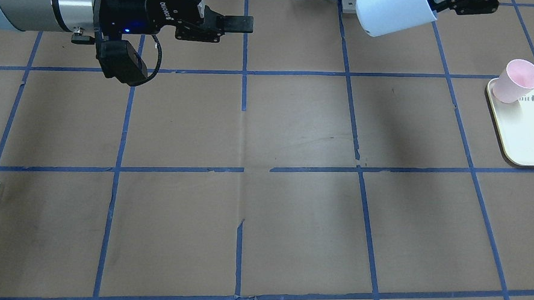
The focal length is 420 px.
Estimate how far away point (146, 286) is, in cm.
73.4
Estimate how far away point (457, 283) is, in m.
0.762
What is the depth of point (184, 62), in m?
0.979
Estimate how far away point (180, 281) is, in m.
0.744
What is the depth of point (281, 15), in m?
1.058
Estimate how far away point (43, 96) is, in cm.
91.4
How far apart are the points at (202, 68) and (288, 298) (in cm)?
52.2
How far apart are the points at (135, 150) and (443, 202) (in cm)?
63.1
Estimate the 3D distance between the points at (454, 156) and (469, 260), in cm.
21.2
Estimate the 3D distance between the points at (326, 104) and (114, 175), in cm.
47.0
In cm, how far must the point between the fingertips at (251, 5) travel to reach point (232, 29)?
5.2
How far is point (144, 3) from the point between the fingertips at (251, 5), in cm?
12.4
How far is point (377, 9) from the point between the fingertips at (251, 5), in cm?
15.4
